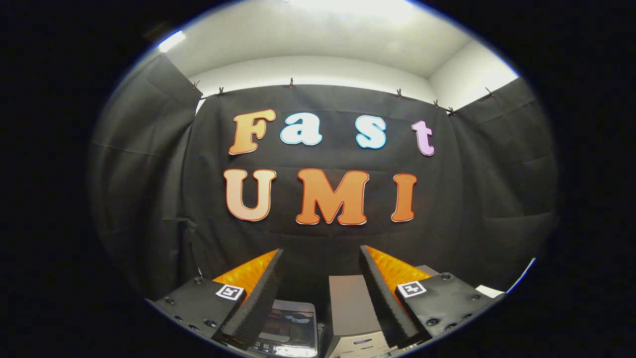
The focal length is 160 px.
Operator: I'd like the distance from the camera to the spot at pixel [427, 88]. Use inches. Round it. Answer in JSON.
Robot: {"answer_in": 44}
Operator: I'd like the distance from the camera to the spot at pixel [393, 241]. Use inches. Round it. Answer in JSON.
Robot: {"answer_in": 31}
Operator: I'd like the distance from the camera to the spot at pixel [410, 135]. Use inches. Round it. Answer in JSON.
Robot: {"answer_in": 36}
